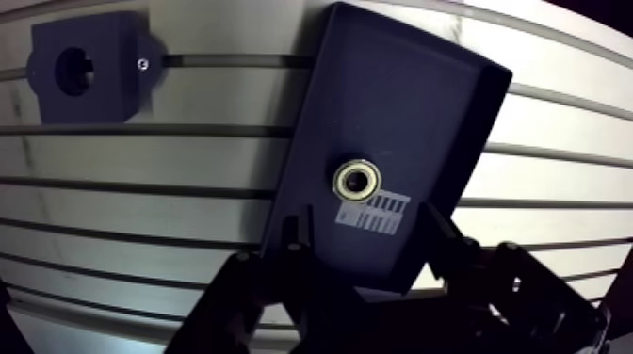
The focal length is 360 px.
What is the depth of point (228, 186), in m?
0.27
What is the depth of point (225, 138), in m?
0.25
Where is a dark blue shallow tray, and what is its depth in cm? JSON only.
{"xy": [405, 95], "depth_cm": 23.3}
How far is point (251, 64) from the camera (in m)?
0.23
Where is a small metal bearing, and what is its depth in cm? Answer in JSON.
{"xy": [357, 181], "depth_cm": 25.7}
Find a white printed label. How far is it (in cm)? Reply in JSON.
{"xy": [374, 216], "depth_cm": 27.4}
